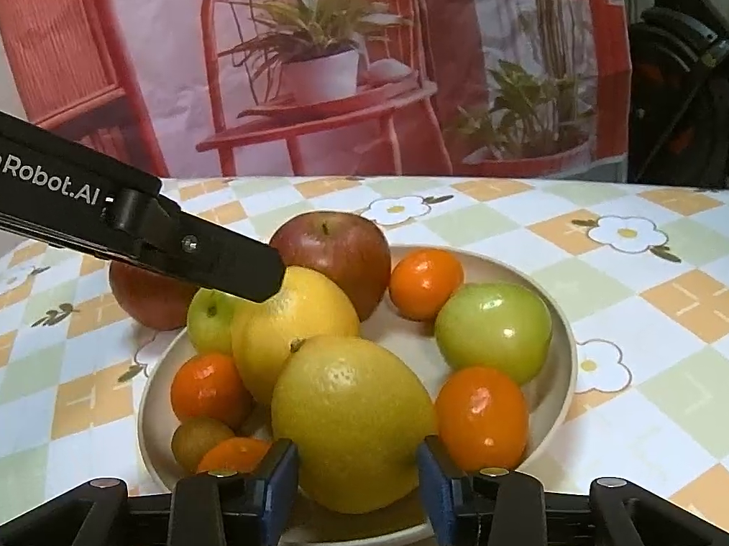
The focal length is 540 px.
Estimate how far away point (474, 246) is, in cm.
35.0
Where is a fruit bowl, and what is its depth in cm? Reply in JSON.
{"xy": [315, 529], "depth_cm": 18.1}
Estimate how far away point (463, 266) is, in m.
0.28
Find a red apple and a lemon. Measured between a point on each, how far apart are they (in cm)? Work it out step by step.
Red apple: pixel (152, 298), depth ≈ 29.8 cm
Lemon: pixel (311, 304), depth ≈ 21.4 cm
Gap in the image plane ≈ 10.2 cm
Depth gap = 29.8 − 21.4 = 8.4 cm
Total distance = √(gap in the image plane² + depth gap²) = √(10.2² + 8.4²) = 13.2 cm
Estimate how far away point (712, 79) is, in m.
0.89
